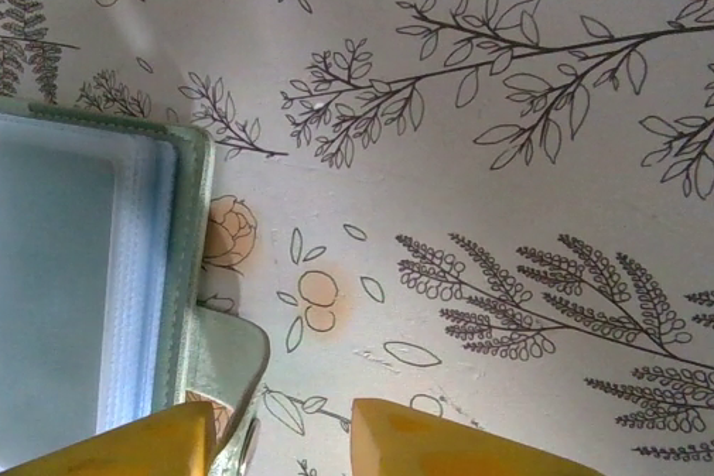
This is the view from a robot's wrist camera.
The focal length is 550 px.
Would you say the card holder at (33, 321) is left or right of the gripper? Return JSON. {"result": "left"}
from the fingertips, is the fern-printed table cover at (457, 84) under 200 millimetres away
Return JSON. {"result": true}
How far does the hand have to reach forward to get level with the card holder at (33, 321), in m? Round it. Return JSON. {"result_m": 0.04}
